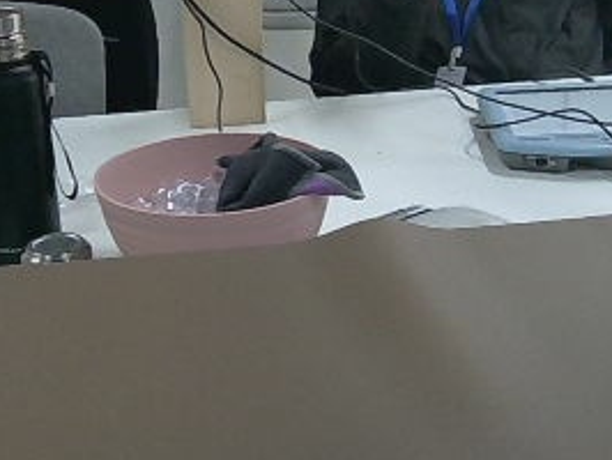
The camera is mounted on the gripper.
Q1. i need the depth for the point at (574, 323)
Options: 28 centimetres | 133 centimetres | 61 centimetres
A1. 61 centimetres

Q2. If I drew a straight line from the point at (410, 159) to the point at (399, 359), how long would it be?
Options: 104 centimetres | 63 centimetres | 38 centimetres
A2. 63 centimetres

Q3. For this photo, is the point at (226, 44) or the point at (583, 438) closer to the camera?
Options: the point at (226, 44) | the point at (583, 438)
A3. the point at (583, 438)

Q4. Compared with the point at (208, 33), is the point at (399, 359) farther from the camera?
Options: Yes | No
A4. No

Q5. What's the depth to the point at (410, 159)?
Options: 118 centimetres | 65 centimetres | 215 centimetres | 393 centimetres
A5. 118 centimetres

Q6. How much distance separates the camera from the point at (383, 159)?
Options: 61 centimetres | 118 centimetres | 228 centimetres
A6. 118 centimetres

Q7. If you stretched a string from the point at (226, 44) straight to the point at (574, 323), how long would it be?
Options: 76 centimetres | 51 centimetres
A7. 76 centimetres

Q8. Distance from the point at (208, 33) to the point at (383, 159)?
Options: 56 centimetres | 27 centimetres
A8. 27 centimetres

